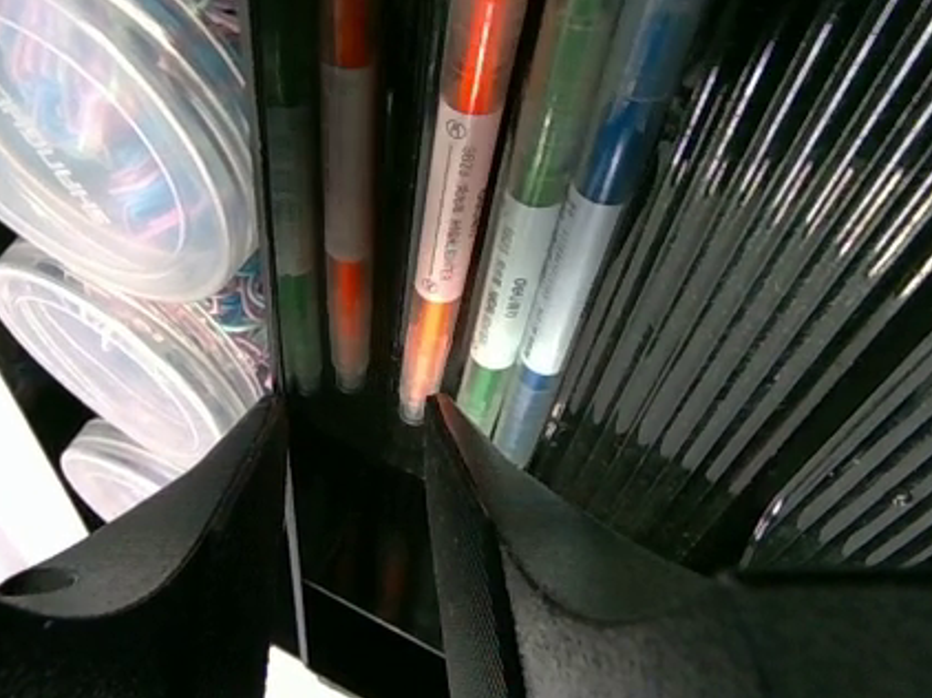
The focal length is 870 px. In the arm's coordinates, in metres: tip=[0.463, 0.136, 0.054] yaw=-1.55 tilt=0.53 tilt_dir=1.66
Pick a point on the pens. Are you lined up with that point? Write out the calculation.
Pens: at (469, 168)
Spot straight below the gripper: (437, 278)
Gap right in the image ~ 0.004 m
Gap up in the image ~ 0.030 m
Image right, in the arm's axes = (cos(yaw), sin(yaw)) = (cos(-1.55), sin(-1.55)) = (0.021, -1.000)
Image up, in the arm's axes = (-sin(yaw), cos(yaw)) = (1.000, 0.021)
Move = gap right * image right + gap up * image up = 0.004 * (0.021, -1.000) + 0.030 * (1.000, 0.021) = (0.030, -0.003) m
Goal = tip + move = (0.463, 0.136) + (0.030, -0.003) = (0.493, 0.133) m
Distance to move = sqrt(0.030**2 + (-0.003)**2) = 0.030 m
Lined up (within 0.02 m)? 0.030 >= 0.02, so no
